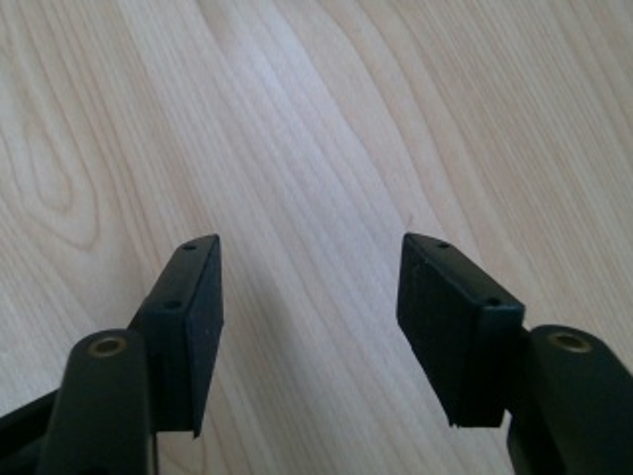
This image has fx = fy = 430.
Which one is more distant from the lens: the point at (x=374, y=392) or the point at (x=8, y=289)? Answer: point at (x=374, y=392)
How much distance lies between the point at (x=192, y=159) and the point at (x=177, y=167), point to point in mm? Answer: 6
Which is further off, the point at (x=461, y=58) or the point at (x=177, y=167)? Answer: point at (x=461, y=58)
Does the point at (x=192, y=159) sit beyond the 300 millimeters mark from the camera? Yes or no? Answer: no
Distance, the point at (x=26, y=80) to the point at (x=8, y=289) in mm? Answer: 65
Tell me if the point at (x=26, y=80) is beyond 300 millimeters from the camera. Yes or no? Answer: no
camera to the point at (x=384, y=345) distance pls
(in mm) Answer: 154
